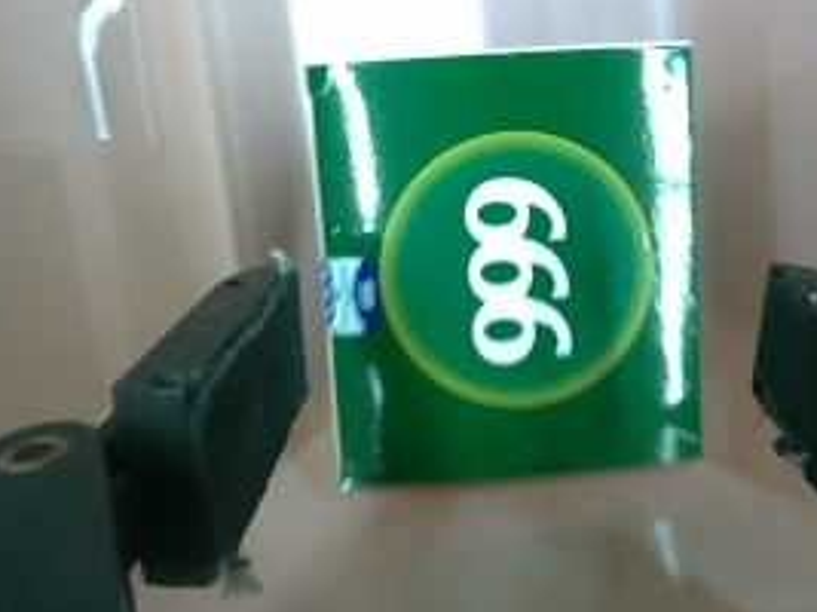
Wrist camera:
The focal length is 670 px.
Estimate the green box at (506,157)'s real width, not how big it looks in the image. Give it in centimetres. 7 centimetres
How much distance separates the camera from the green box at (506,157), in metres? 0.13 metres
